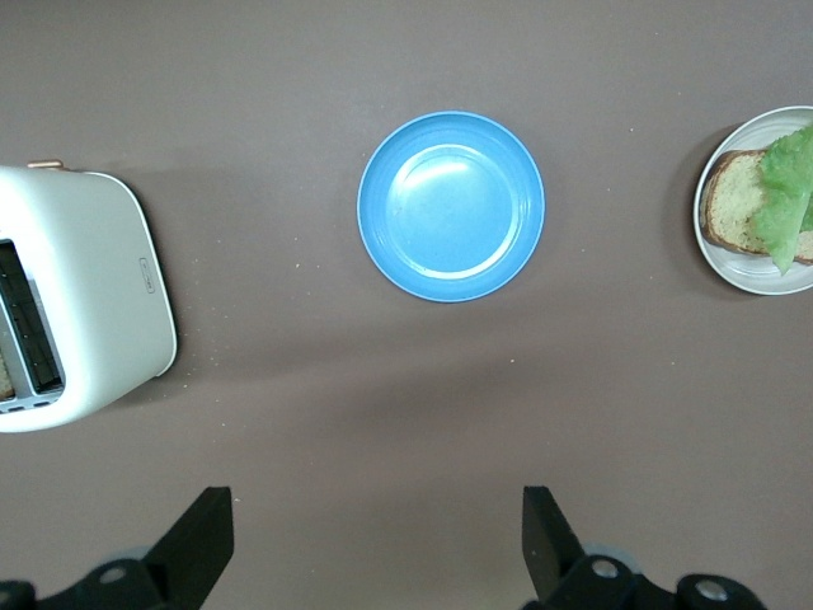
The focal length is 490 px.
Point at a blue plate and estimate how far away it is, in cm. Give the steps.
Position in the image: (450, 191)
Endpoints: (450, 112), (450, 301)
Size in the image = 301 − 112 = 189 px
Real size ≈ 20.0 cm
Distance from the camera = focal length × real size / size in the image = 490 × 20.0 / 189 = 51.9 cm
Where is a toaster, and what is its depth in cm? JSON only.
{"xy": [89, 333], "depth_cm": 41.5}
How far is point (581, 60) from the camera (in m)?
0.519
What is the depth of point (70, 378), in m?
0.409
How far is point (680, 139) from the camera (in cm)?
53.6
